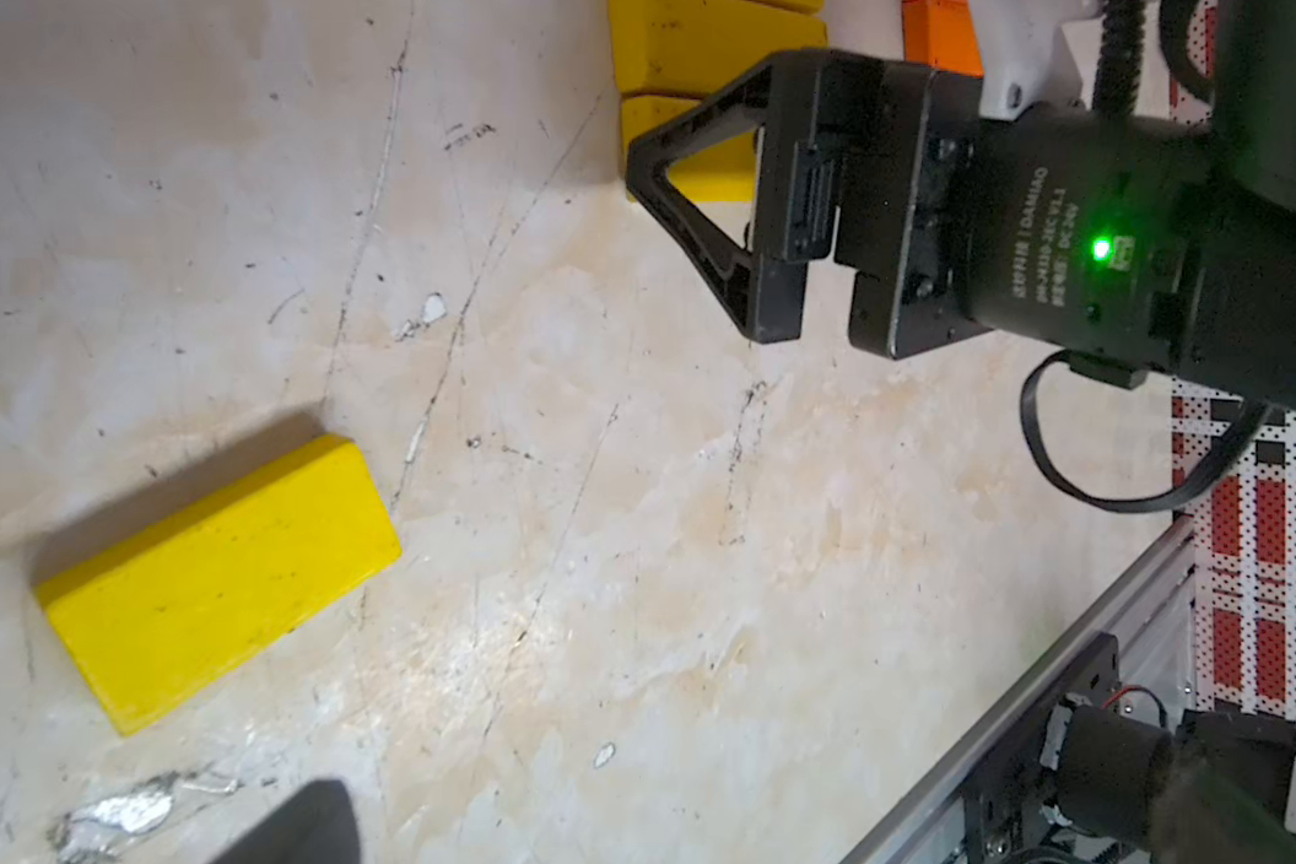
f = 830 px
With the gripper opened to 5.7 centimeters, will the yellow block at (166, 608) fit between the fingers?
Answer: yes
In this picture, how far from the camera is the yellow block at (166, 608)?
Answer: 16.4 centimeters
